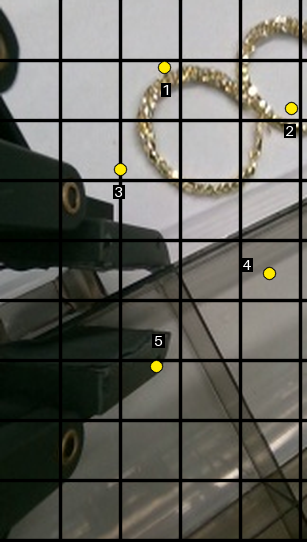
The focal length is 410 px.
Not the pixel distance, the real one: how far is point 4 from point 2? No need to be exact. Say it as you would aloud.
sixty-one millimetres
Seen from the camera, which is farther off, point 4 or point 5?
point 4
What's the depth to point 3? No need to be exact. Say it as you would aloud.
one hundred twenty-four millimetres
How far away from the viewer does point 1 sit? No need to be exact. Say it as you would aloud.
one hundred thirty-three millimetres
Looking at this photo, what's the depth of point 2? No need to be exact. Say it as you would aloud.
one hundred forty-three millimetres
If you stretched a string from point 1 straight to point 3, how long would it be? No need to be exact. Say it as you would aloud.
forty millimetres
